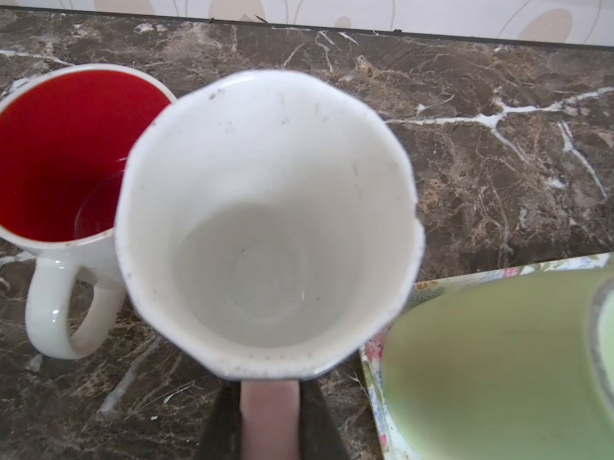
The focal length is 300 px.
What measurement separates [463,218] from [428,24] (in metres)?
0.22

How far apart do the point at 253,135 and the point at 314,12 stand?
269mm

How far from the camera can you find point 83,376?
0.489ft

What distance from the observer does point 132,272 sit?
66 millimetres

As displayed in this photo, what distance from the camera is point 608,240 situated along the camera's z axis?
0.25m

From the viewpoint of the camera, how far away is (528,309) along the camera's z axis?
0.363 ft

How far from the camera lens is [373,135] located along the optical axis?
9.6cm

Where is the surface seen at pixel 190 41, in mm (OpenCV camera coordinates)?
(-104, -157, 251)

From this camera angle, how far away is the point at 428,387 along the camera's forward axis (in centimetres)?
13.9

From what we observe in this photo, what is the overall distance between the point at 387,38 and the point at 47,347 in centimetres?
33.5

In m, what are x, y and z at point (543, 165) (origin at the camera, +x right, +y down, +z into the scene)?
(0.186, -0.049, 0.266)

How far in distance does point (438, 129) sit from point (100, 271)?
0.846 feet

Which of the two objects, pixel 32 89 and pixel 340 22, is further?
pixel 340 22

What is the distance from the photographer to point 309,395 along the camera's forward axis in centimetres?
7.6

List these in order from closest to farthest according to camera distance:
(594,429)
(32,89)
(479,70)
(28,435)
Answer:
1. (594,429)
2. (32,89)
3. (28,435)
4. (479,70)

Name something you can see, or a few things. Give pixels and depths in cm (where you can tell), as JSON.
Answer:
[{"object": "red-lined mug", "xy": [64, 157], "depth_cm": 14.0}, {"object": "pink mug", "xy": [269, 227]}]

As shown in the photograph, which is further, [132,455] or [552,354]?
[132,455]

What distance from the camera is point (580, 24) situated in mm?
360
